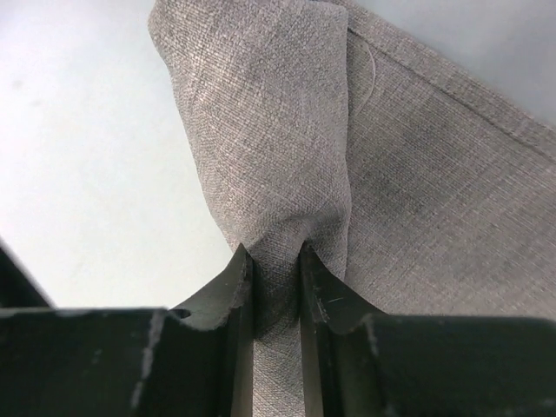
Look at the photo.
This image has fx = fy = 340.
* **gap fingertips the napkin located at (287, 130):** 5.5 cm
